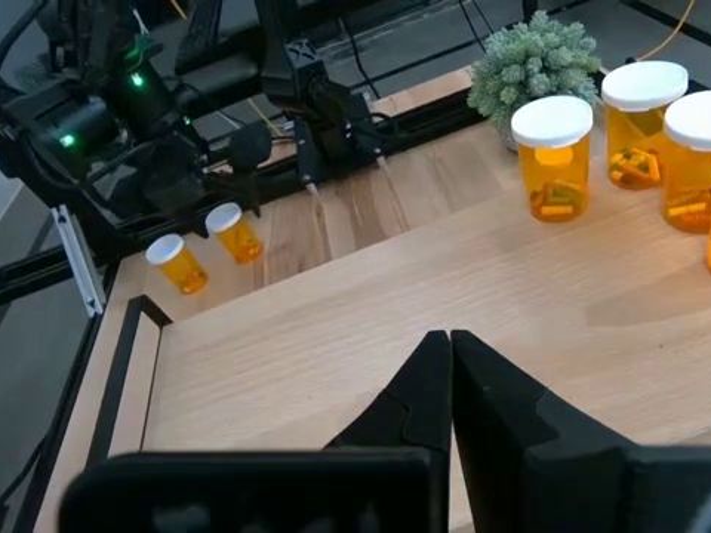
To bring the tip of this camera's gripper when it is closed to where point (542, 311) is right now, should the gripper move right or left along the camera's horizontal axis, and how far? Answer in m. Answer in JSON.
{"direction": "right", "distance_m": 0.082}

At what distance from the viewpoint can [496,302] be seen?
0.27 meters

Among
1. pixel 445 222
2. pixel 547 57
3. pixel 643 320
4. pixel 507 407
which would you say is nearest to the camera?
pixel 507 407

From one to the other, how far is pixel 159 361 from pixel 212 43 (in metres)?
0.91

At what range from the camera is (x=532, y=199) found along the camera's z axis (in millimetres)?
299

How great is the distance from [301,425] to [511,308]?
0.438 feet

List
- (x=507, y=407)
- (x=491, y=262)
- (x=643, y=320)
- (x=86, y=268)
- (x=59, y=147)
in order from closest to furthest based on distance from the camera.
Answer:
(x=507, y=407) < (x=643, y=320) < (x=491, y=262) < (x=59, y=147) < (x=86, y=268)

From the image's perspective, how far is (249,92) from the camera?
1.02 metres

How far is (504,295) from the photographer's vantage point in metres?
0.28

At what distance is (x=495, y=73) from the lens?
1.755 feet

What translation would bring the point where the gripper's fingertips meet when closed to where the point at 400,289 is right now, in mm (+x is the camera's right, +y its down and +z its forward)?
(7, -4, 200)

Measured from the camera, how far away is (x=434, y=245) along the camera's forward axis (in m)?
0.32

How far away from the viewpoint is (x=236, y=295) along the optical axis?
59.6 cm

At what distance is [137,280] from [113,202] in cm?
18.7

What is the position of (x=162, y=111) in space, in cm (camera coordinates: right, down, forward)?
(-18.7, -15.1, 49.1)

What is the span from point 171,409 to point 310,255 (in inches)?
12.36

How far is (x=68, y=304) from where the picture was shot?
8.067ft

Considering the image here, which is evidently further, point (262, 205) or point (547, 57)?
point (262, 205)

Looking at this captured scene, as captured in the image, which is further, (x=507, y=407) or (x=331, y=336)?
(x=331, y=336)

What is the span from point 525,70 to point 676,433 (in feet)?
1.44

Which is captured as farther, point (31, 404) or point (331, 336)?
point (31, 404)

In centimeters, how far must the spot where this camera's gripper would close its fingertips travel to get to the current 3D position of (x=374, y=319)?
19.2

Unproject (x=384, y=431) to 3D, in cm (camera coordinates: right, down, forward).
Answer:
(0.4, 2.1, 6.2)

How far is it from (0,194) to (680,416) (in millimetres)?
3726

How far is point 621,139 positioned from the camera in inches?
11.07

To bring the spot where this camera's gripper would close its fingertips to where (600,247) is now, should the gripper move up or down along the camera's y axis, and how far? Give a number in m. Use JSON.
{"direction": "up", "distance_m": 0.030}

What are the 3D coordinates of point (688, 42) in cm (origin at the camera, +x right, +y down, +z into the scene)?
(157.9, -107.1, 210.4)
